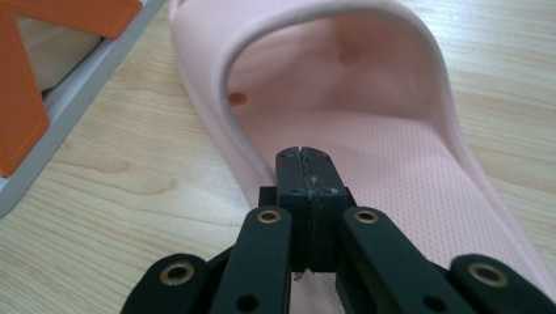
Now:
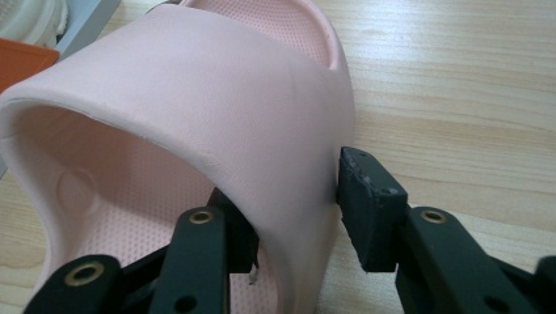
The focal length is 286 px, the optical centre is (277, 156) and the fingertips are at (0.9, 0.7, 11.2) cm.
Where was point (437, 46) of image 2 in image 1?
[484, 27]
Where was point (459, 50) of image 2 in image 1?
[505, 32]
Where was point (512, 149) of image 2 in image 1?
[538, 125]
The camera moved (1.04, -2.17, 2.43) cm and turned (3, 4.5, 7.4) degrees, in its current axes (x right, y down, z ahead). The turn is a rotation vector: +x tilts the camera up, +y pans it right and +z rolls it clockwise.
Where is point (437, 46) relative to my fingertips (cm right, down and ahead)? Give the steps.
Same point in image 1: (484, 27)
Lens distortion: small
Without the rotation = (484, 27) rotated by (-3, -4.5, -7.4) degrees = (432, 28)
Shift in y = 28 - 46 = -18 px
Pixels from centre = 28 - 156 = -128 px
Depth = (focal length · move down - pixels from centre · move ahead) / shift = (286 · (-2.17) - (-128) · 2.43) / (-18) = (-620.62 - (-311.04)) / (-18) = -309.58 / (-18) = 17.2 cm
Right of the camera = (x - centre x) · depth / focal length = (437 - 277) · 17.2 / 286 = 9.6 cm
Down from the camera = (y - centre y) · depth / focal length = (46 - 156) · 17.2 / 286 = -6.6 cm
From the fingertips = (right, down, depth) - fingertips = (9.6, -6.6, 17.2) - (0.9, 0.7, 11.2) = (8.7, -7.3, 6.0) cm
Between the fingers? no
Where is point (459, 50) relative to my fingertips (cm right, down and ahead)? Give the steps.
Same point in image 1: (505, 32)
Lens distortion: small
Without the rotation = (505, 32) rotated by (-3, -4.5, -7.4) degrees = (451, 31)
Shift in y = 31 - 50 = -19 px
Pixels from centre = 31 - 156 = -125 px
Depth = (focal length · move down - pixels from centre · move ahead) / shift = (286 · (-2.17) - (-125) · 2.43) / (-19) = (-620.62 - (-303.75)) / (-19) = -316.87 / (-19) = 16.7 cm
Right of the camera ≈ 10.8 cm
Down from the camera ≈ -6.3 cm
From the fingertips = (right, down, depth) - fingertips = (10.8, -6.3, 16.7) - (0.9, 0.7, 11.2) = (9.9, -7.0, 5.5) cm
Between the fingers? no
